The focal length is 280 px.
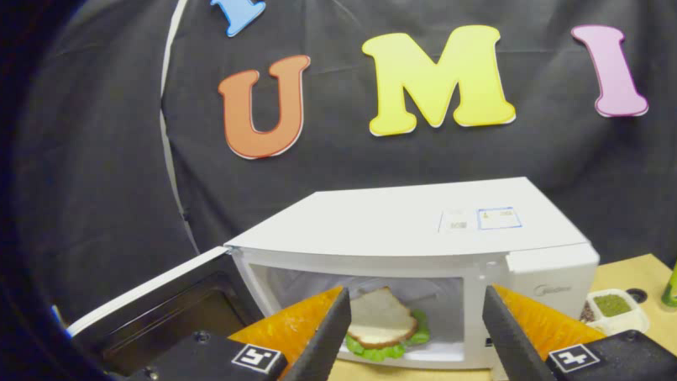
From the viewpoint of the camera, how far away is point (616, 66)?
0.324 m

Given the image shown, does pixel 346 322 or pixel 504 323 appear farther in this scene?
pixel 346 322

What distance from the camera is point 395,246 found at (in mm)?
264

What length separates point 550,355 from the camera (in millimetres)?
52

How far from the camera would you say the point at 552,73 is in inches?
17.35

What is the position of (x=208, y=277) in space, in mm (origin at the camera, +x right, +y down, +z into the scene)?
(-163, 114, 280)

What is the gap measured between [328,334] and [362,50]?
704 mm

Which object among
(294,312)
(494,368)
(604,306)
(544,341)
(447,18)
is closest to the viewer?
(544,341)

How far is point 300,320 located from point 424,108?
61.5 cm

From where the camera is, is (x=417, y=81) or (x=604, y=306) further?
(x=417, y=81)

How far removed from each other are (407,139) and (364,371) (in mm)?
569

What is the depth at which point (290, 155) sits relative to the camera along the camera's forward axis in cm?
75.1

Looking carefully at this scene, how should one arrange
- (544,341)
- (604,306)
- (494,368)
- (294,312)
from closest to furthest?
1. (544,341)
2. (294,312)
3. (494,368)
4. (604,306)

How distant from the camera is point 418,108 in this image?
607 millimetres

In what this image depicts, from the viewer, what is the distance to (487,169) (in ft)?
1.875

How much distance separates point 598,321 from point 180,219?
132.6cm

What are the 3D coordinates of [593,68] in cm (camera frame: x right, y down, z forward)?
(61.0, -36.5, 37.2)

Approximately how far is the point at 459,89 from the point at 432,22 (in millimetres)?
231

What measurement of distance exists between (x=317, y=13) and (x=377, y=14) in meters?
0.179

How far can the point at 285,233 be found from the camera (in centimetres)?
35.2

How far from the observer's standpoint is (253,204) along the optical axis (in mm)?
845

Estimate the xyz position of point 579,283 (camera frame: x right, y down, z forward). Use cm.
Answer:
(21.5, 10.4, 15.8)

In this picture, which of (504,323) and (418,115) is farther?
(418,115)
